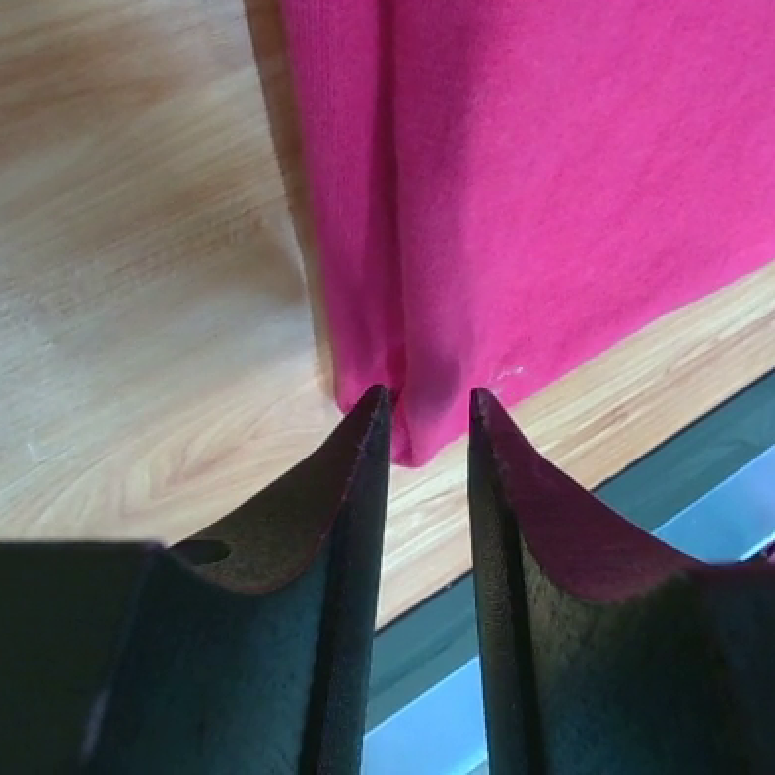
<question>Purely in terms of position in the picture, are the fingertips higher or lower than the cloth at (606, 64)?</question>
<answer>Lower.</answer>
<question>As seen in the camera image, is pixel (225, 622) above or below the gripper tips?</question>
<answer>Below.</answer>
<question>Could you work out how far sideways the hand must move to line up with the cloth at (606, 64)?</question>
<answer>1.2 inches right.</answer>
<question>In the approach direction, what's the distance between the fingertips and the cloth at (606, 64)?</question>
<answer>Approximately 1.4 inches.</answer>
